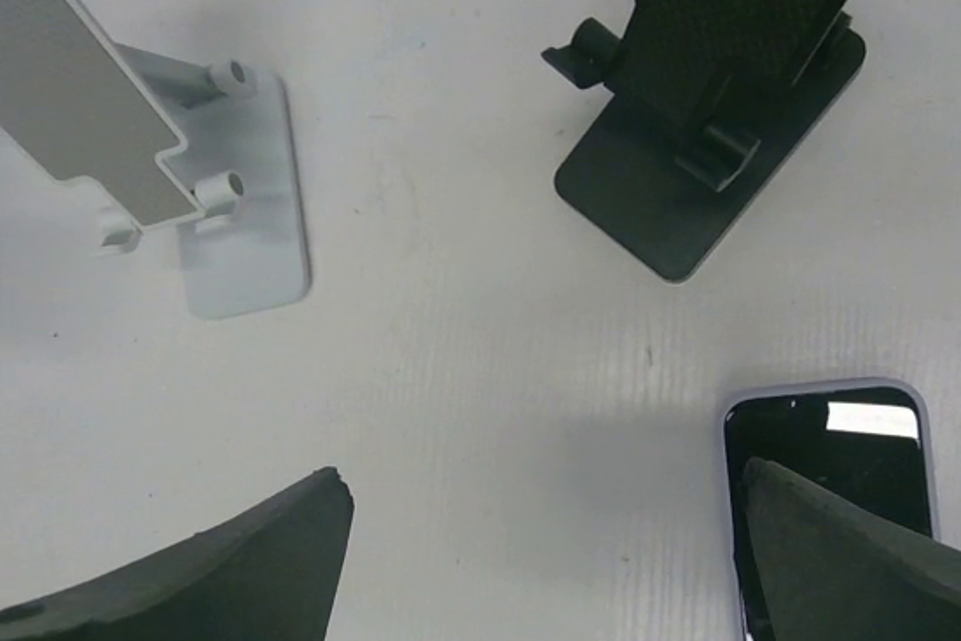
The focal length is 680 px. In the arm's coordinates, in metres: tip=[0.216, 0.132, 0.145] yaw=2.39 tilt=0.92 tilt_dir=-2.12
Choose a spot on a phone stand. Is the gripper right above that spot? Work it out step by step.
Phone stand: at (731, 62)
Going straight down, the gripper lands at: (633, 442)
Gap right in the picture ≈ 0.039 m
Gap up in the picture ≈ 0.110 m
Picture right, in the arm's axes = (cos(yaw), sin(yaw)) = (cos(2.39), sin(2.39)) = (-0.731, 0.683)
Picture up, in the arm's axes = (-sin(yaw), cos(yaw)) = (-0.683, -0.731)
Move = gap right * picture right + gap up * picture up = 0.039 * (-0.731, 0.683) + 0.110 * (-0.683, -0.731) = (-0.104, -0.054) m
Target = tip + move = (0.216, 0.132) + (-0.104, -0.054) = (0.112, 0.078) m
Distance to move = sqrt((-0.104)^2 + (-0.054)^2) = 0.117 m
Lined up (within 0.02 m)? 0.117 >= 0.02, so no
